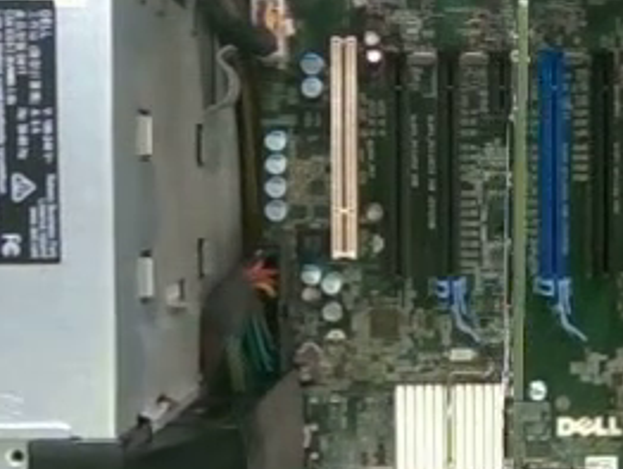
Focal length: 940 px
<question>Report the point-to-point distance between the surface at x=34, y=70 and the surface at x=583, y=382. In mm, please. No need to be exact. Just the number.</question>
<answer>239</answer>
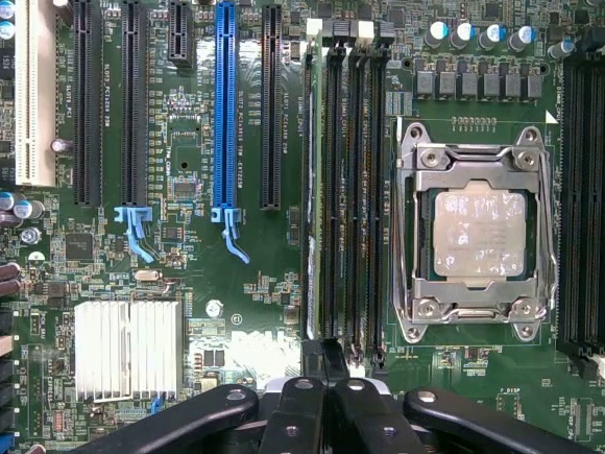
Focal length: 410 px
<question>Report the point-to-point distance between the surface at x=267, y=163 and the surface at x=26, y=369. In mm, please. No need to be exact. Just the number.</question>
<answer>146</answer>
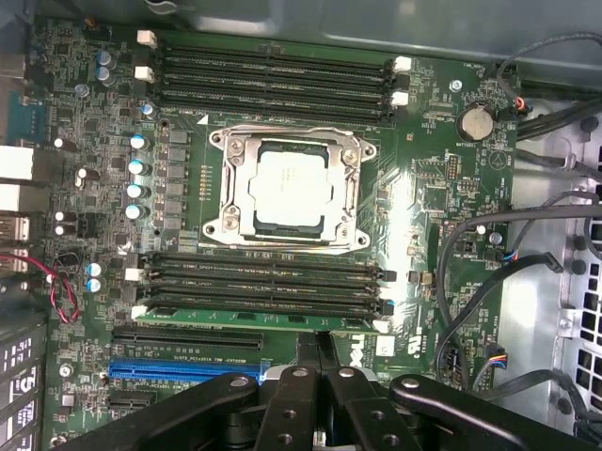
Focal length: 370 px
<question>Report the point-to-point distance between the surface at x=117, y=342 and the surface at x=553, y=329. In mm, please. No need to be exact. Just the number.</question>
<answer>293</answer>
